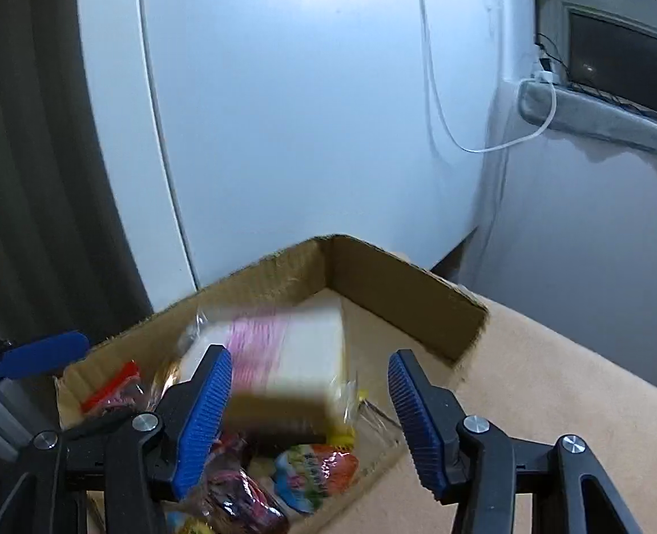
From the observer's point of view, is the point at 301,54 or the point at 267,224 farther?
the point at 267,224

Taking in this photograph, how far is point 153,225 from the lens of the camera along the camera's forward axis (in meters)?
0.20

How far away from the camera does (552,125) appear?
1.681 feet

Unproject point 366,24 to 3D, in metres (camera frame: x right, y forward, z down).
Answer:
(0.038, 0.269, -0.223)

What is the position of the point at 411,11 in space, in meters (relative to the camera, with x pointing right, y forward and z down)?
(0.096, 0.304, -0.279)

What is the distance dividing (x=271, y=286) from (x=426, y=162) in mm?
283

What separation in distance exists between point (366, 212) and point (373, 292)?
0.12 metres

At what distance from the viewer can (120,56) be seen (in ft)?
0.45

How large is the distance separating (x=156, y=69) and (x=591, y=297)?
2.545 ft

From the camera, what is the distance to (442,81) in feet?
1.31

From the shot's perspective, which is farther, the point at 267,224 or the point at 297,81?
the point at 267,224

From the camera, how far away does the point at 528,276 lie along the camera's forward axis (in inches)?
26.47

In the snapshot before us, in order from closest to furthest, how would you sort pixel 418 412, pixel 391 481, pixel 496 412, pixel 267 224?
pixel 418 412 → pixel 391 481 → pixel 496 412 → pixel 267 224

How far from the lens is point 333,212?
0.34 metres

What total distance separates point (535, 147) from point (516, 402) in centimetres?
52.9

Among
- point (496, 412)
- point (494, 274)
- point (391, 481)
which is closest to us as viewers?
point (391, 481)

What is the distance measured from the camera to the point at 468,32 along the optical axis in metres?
0.41

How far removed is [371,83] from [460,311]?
0.23 m

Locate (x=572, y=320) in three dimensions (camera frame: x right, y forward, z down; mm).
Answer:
(526, 617, 113)

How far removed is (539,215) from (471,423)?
67.3cm

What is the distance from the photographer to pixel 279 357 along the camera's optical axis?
0.616 ft

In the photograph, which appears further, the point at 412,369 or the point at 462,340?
the point at 462,340

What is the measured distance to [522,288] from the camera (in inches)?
27.28
